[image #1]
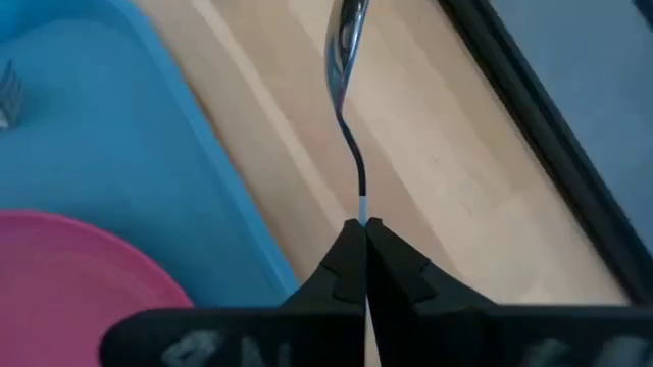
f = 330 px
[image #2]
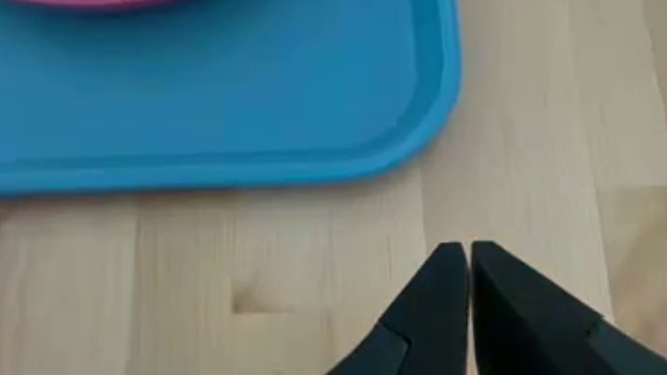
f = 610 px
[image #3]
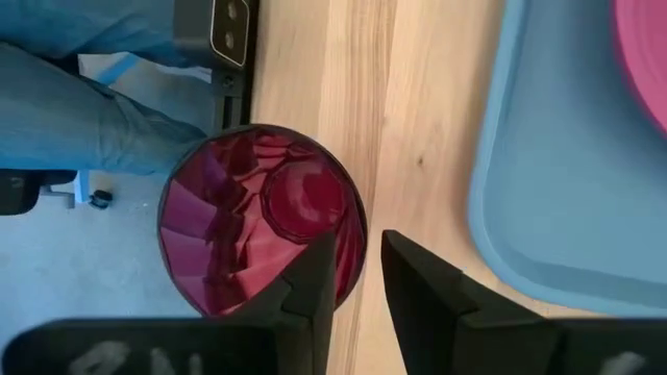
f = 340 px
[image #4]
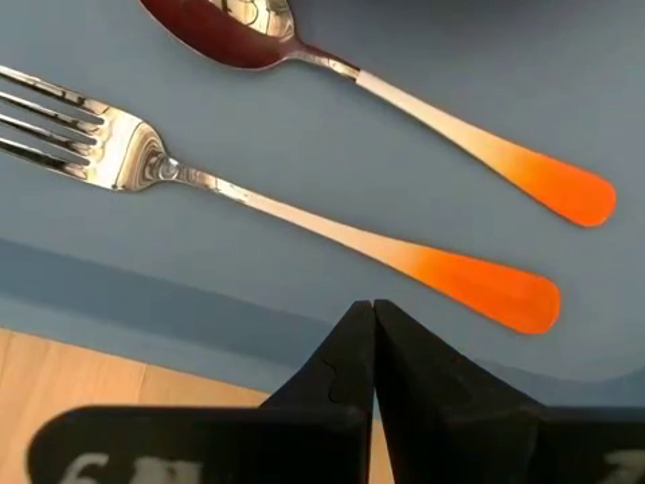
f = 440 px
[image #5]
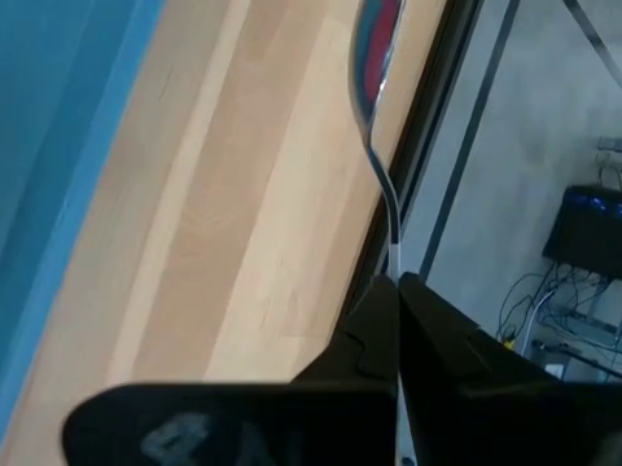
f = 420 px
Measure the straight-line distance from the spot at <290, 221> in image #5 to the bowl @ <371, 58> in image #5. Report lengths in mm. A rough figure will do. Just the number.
197
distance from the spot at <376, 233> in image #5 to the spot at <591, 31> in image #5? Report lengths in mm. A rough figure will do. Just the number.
2727
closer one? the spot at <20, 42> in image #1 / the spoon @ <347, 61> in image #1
spoon @ <347, 61> in image #1
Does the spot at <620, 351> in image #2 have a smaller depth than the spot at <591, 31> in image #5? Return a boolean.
true
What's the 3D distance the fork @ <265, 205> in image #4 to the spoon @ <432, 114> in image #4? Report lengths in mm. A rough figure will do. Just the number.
64
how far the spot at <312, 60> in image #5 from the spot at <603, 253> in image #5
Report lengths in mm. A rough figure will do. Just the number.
2823
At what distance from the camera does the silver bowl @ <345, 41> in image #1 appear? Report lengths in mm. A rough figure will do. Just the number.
95
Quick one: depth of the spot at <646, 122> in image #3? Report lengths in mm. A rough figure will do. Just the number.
210
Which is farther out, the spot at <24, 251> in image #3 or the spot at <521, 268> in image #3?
spot at <24, 251> in image #3
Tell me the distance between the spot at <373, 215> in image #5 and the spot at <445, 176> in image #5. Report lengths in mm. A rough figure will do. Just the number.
1630
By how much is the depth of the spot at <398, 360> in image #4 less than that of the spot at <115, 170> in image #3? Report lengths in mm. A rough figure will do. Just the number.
499
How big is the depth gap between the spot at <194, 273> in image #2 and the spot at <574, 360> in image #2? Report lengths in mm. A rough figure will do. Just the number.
236
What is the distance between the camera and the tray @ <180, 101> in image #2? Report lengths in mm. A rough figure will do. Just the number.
318
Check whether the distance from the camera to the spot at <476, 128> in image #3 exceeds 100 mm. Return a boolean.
true
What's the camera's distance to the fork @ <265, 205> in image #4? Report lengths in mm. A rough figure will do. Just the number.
147
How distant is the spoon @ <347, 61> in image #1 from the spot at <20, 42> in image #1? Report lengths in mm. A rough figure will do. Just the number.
253
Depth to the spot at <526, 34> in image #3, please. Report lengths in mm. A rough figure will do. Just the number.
217
